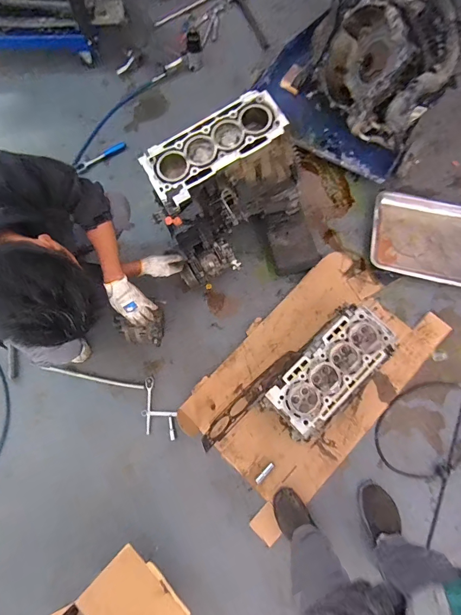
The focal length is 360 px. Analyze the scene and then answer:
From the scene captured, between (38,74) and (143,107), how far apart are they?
0.604 metres

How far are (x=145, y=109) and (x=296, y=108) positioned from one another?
689mm

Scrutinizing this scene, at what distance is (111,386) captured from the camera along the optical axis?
1.347 m

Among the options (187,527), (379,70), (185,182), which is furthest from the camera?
(379,70)

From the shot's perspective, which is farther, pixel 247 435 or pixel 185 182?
pixel 247 435

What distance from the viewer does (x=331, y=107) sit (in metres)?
1.433

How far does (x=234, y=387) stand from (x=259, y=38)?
1.785 metres

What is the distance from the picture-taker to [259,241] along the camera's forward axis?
1397 millimetres

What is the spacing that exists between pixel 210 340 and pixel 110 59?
1444 mm

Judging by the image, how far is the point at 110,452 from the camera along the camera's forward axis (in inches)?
51.72

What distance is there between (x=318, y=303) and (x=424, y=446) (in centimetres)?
61.1

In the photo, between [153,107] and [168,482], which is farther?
[153,107]

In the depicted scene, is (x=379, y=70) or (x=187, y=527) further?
(x=379, y=70)

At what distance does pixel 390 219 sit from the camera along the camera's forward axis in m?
1.541

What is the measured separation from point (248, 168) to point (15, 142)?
1.252 meters

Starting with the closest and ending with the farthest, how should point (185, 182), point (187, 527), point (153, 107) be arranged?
point (185, 182)
point (187, 527)
point (153, 107)

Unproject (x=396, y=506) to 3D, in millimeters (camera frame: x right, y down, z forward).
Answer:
(547, 654, 1183)

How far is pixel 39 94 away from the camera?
1.769 metres

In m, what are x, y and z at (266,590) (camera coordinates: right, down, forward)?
(0.110, 0.864, 1.097)

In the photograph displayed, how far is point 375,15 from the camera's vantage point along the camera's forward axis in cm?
127.3

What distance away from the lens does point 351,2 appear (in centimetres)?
140.6

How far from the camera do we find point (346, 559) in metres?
1.093

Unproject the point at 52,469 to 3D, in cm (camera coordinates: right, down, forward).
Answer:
(-66.6, 60.7, 134.4)
